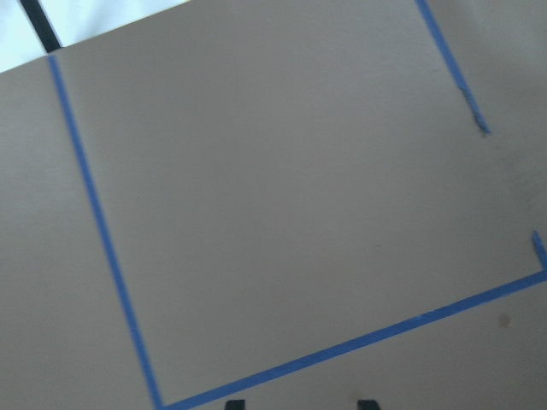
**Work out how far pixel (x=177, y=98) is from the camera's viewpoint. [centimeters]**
Roughly 43.7 centimeters from the viewpoint.

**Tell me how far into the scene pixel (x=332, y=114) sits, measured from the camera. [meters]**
Pixel (x=332, y=114) sits about 0.435 meters away.

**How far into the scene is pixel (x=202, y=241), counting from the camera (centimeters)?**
Maybe 41.9 centimeters.

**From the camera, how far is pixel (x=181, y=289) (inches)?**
Approximately 16.3 inches.

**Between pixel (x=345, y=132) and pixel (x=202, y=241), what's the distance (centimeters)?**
Close to 19.4 centimeters.

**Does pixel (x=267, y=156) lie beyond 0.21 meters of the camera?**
yes

